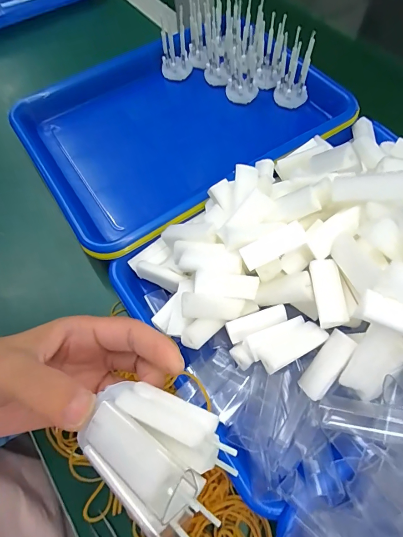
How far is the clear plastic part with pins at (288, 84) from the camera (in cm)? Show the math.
Edge pixels: (295, 39), (286, 108)
Physical size ≈ 7.8 cm
Size in the image = sqrt((295 - 286)^2 + (108 - 39)^2) = 70 px
Focal length ≈ 340 px
Depth = focal length * physical size / size in the image = 340 * 7.8 / 70 = 37.9 cm
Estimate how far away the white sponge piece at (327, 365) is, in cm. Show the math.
Edge pixels: (348, 336), (306, 395)
Physical size ≈ 4.6 cm
Size in the image = sqrt((348 - 306)^2 + (395 - 336)^2) = 72 px
Depth = focal length * physical size / size in the image = 340 * 4.6 / 72 = 21.7 cm
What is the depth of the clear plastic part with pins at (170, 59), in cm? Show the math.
Edge pixels: (181, 6), (170, 81)
Physical size ≈ 9.1 cm
Size in the image = sqrt((181 - 170)^2 + (81 - 6)^2) = 76 px
Depth = focal length * physical size / size in the image = 340 * 9.1 / 76 = 40.7 cm
